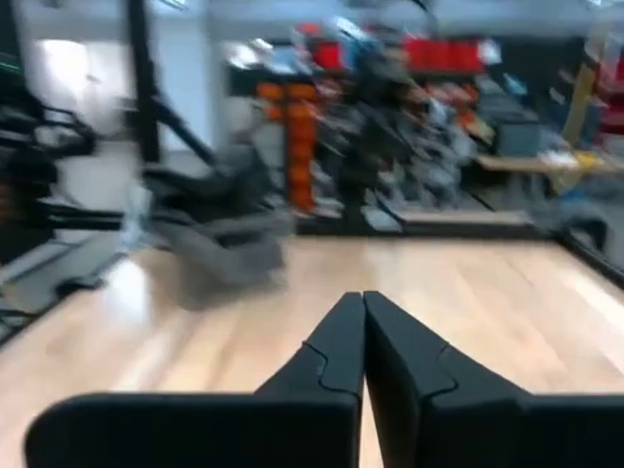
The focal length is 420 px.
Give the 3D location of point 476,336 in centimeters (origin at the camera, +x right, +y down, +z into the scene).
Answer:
(18.3, 11.3, 46.4)

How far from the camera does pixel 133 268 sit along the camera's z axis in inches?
24.79

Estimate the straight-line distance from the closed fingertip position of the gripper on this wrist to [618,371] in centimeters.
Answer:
42.3

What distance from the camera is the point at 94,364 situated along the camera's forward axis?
407 mm

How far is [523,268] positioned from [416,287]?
0.196 metres

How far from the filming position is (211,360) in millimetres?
417

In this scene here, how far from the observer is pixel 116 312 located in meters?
0.503

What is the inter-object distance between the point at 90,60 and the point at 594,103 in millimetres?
3901

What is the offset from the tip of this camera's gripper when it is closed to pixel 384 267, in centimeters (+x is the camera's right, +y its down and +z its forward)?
(10.0, 3.2, 54.0)

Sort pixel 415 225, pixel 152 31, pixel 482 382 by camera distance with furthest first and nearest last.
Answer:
pixel 415 225
pixel 152 31
pixel 482 382

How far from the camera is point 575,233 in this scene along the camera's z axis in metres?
0.742

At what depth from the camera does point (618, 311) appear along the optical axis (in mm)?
517

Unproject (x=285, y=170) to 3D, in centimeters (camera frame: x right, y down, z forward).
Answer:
(-17.3, -41.5, 278.9)

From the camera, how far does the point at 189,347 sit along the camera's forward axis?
0.438 metres

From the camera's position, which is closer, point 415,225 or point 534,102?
point 415,225

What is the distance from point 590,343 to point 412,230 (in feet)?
1.204

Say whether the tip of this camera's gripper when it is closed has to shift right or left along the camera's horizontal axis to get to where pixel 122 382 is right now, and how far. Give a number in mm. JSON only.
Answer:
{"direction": "left", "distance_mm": 184}

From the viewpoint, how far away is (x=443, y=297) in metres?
0.554

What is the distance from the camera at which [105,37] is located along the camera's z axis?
324.8 cm

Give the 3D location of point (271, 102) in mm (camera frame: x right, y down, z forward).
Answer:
(-265, -860, 2761)

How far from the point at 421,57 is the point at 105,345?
2.243m

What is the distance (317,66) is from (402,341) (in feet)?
8.888

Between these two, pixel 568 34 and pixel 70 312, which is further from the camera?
pixel 568 34

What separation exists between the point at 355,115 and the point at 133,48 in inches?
15.51

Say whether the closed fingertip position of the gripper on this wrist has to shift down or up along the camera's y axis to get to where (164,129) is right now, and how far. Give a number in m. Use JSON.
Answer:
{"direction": "up", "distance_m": 0.202}

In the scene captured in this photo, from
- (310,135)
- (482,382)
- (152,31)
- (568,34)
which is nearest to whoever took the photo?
(482,382)

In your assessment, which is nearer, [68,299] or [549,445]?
[549,445]
